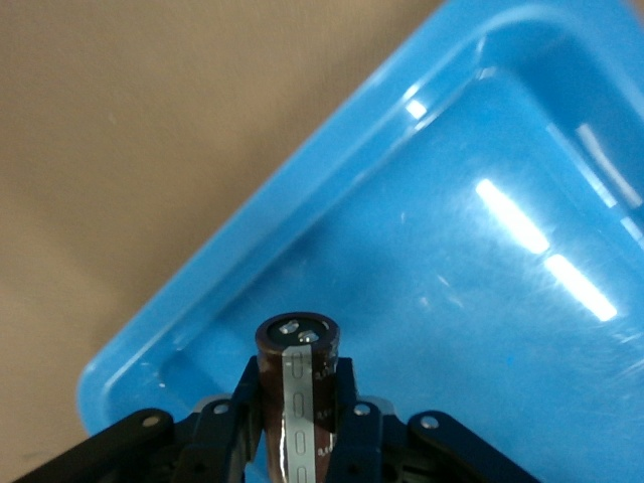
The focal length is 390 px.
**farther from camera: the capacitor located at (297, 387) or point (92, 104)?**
That's point (92, 104).

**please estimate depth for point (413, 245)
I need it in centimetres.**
Approximately 16.6 centimetres.

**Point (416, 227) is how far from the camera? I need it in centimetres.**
Estimated at 16.4 centimetres.

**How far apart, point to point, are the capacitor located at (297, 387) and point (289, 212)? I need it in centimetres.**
Somewhere around 6.0 centimetres.

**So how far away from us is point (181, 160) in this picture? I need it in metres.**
Maybe 0.170 metres.

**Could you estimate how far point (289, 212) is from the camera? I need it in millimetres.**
139 millimetres or so.

